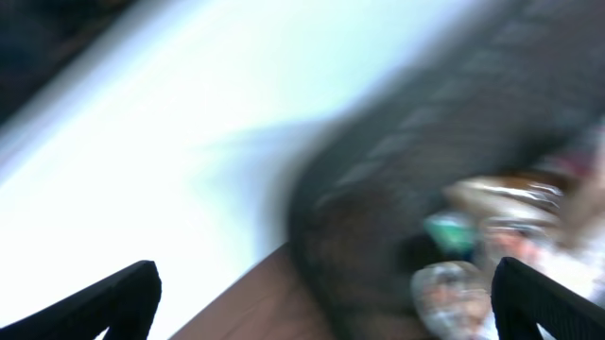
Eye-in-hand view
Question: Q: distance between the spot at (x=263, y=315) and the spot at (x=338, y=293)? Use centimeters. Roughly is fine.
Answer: Somewhere around 14 centimeters.

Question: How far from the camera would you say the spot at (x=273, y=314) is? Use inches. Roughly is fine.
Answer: Estimated at 20 inches.

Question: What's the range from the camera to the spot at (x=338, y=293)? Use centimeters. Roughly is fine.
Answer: It's about 48 centimeters away.

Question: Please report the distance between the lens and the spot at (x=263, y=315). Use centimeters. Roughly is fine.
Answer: Maybe 51 centimeters.

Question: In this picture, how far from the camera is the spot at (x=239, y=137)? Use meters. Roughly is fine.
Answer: It's 0.39 meters away.

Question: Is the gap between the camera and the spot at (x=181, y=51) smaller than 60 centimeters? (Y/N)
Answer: Y

